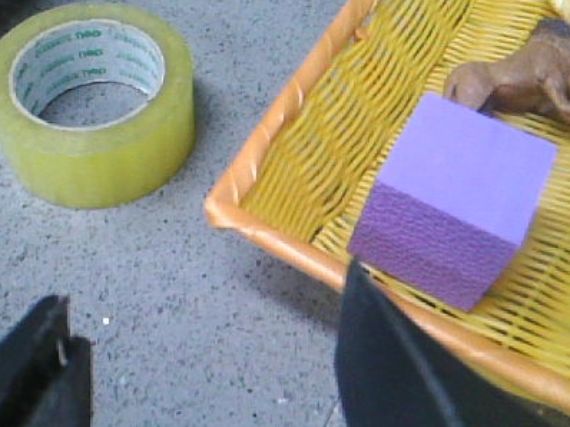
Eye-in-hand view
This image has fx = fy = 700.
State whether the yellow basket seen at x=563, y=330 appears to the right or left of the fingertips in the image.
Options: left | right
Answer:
right
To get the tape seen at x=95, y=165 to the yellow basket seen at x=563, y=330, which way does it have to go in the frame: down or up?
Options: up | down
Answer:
down
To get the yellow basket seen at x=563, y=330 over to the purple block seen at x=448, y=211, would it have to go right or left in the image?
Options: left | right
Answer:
left
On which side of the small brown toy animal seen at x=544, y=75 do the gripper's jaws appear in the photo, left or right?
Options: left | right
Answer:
left
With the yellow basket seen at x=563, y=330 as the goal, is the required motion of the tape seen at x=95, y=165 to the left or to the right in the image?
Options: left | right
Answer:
right
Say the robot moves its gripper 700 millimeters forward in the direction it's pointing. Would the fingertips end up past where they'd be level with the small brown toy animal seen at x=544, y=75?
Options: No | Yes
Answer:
Yes
